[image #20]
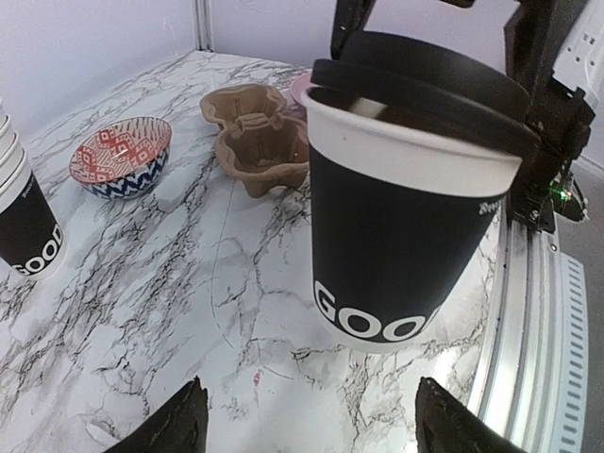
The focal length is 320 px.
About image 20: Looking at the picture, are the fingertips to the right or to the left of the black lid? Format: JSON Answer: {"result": "left"}
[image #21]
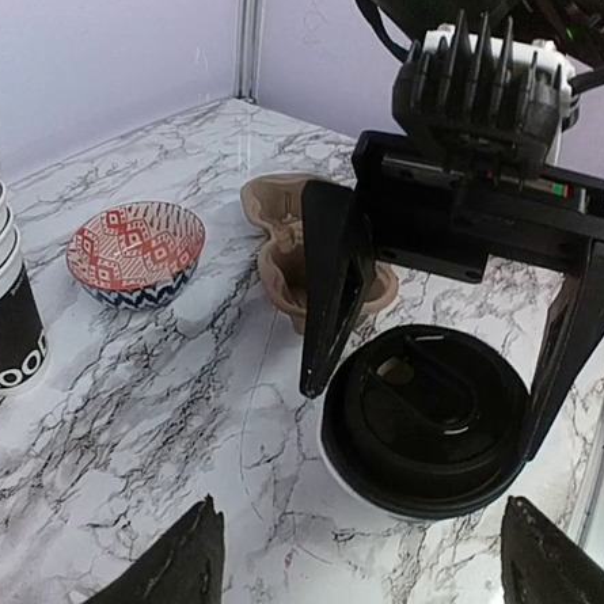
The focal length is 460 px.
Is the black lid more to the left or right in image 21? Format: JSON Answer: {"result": "right"}
